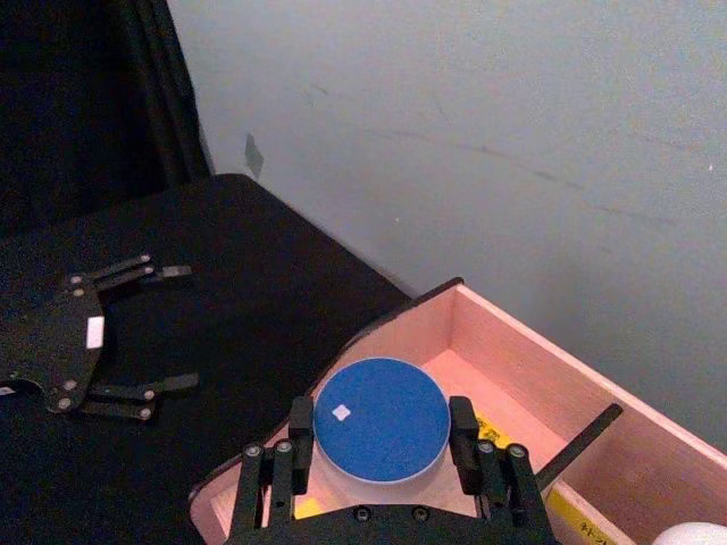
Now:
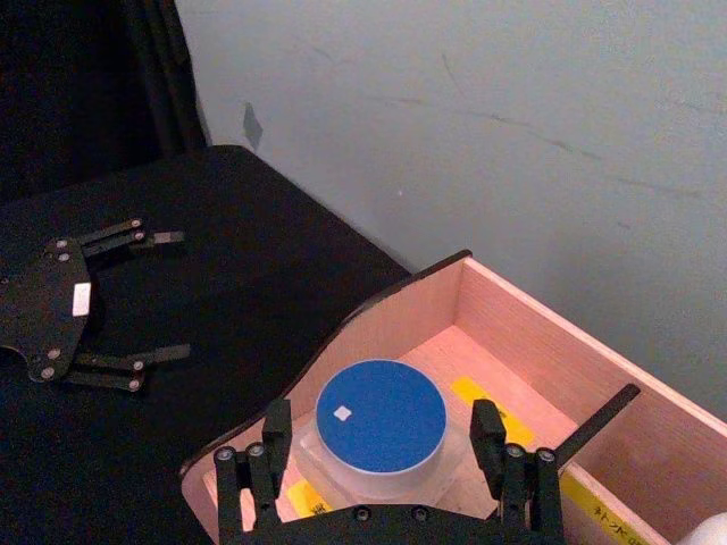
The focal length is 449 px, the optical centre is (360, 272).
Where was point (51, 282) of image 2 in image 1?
[67, 316]
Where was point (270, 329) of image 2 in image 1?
[275, 355]
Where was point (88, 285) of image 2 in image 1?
[100, 319]
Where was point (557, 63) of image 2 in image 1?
[537, 101]
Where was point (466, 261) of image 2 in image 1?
[458, 288]
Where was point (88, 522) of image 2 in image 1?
out of view
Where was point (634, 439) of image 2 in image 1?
[621, 457]
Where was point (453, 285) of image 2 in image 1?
[447, 311]
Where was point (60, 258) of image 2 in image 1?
[75, 293]
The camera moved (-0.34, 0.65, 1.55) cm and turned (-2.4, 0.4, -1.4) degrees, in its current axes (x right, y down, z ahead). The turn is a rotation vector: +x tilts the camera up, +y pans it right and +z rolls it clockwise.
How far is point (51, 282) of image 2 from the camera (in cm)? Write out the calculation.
Match in image 1: (67, 316)
Lens distortion: small
With the camera's turn undone = (67, 316) rotated by (2.4, -0.4, 1.4) degrees = (63, 290)
Parallax in x = 63 − 51 = 12 px
Pixels from centre = 63 − 360 = -297 px
Depth = (focal length × move right − pixels from centre × move ahead) / parallax = (449 × (-0.34) − (-297) × 1.55) / 12 = (-152.66 − (-460.35)) / 12 = 307.69 / 12 = 25.6 cm
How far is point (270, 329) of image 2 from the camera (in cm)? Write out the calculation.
Match in image 1: (275, 355)
Lens distortion: small
With the camera's turn undone = (275, 355) rotated by (2.4, -0.4, 1.4) degrees = (271, 334)
Parallax in y = 334 − 329 = 5 px, too small to triangulate
Depth by eye ≈ 41.0 cm
